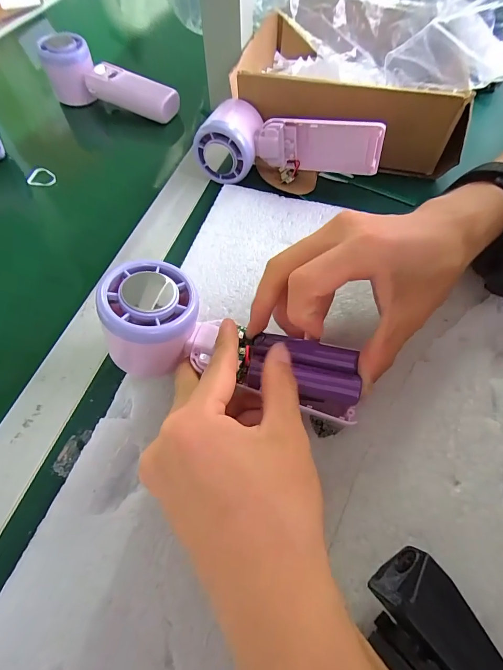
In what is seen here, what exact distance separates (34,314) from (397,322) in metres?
0.819

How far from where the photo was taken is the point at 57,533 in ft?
0.592

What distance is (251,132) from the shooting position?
304 mm

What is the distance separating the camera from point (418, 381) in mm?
223

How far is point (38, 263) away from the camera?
29.90 inches

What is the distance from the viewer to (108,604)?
0.549 feet

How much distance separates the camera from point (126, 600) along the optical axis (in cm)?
16.8

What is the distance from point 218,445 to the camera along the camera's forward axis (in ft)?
0.451

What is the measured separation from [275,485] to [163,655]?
107mm

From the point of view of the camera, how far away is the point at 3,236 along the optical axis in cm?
70.4

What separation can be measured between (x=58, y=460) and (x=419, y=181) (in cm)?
39.6

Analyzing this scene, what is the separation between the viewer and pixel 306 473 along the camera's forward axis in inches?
5.70

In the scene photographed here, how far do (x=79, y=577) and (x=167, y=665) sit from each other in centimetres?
6.0

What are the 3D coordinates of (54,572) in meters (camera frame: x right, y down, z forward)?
(-0.101, 0.122, 0.172)

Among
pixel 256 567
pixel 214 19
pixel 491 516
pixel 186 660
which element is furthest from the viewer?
pixel 214 19

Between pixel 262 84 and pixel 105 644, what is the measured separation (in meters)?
0.399

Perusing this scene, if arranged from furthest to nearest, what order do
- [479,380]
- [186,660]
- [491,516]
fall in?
1. [479,380]
2. [491,516]
3. [186,660]

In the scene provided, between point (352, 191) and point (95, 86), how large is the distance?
0.319m

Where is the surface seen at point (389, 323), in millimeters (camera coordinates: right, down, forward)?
(77, -7, 188)

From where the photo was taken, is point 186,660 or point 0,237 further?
point 0,237

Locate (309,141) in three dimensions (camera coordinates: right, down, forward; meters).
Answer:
(0.052, -0.173, 0.301)

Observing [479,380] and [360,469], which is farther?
[479,380]

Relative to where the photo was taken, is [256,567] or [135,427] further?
[135,427]
